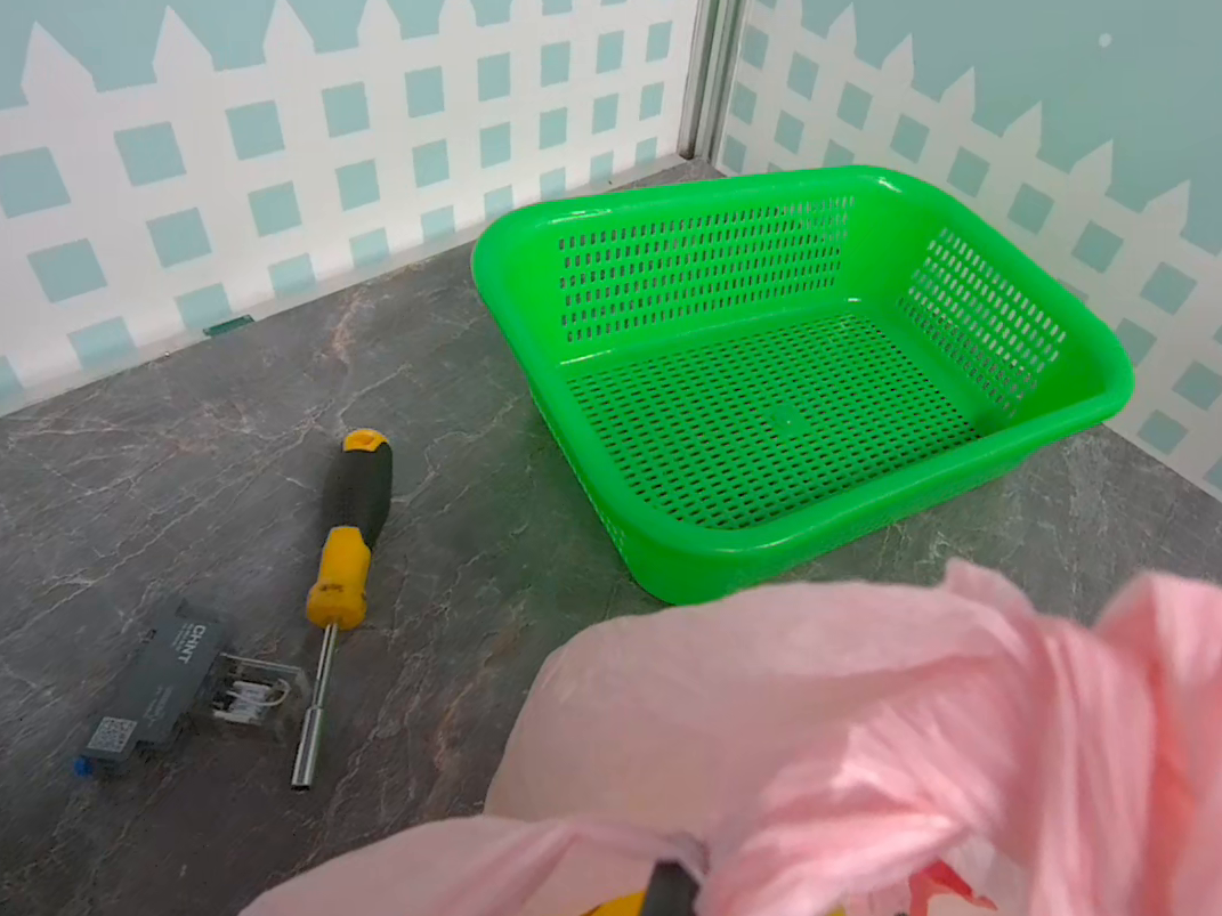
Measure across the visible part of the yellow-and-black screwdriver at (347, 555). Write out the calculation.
Physical size ≈ 17.6 cm
Opposite edges: (308, 787), (369, 430)
Apparent size = sqrt((369 - 308)^2 + (787 - 430)^2) = 362 px
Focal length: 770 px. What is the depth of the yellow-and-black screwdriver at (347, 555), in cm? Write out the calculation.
Distance from the camera = focal length * physical size / apparent size = 770 * 17.6 / 362 = 37.4 cm
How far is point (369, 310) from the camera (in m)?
0.528
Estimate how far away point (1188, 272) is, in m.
0.577
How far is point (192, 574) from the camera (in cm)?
38.1
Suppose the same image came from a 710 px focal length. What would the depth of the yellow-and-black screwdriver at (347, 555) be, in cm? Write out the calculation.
Distance from the camera = focal length * physical size / apparent size = 710 * 17.6 / 362 = 34.5 cm
